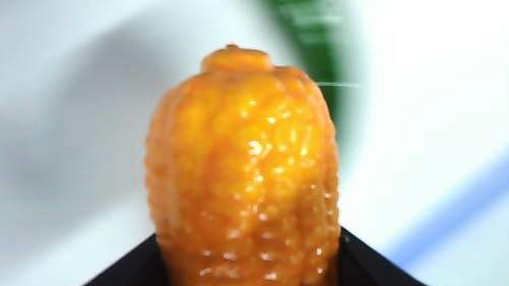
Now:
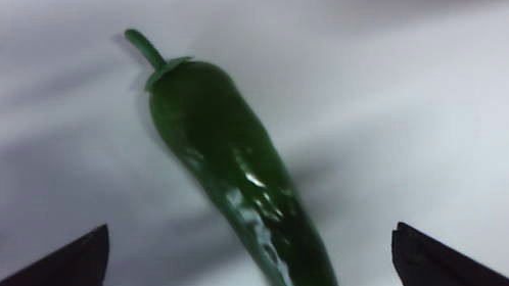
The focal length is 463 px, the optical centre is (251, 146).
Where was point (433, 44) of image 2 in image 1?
out of view
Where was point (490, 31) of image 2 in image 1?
out of view
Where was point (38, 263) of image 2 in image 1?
on the gripper
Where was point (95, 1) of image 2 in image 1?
out of view
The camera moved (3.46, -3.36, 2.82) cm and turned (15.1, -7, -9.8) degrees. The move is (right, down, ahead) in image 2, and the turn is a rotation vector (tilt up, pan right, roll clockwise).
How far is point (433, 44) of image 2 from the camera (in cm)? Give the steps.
Same point in image 1: out of view, so can't triangulate
Depth: about 20.3 cm
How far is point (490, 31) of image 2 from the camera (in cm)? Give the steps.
Same point in image 1: out of view, so can't triangulate
Depth: about 20.8 cm
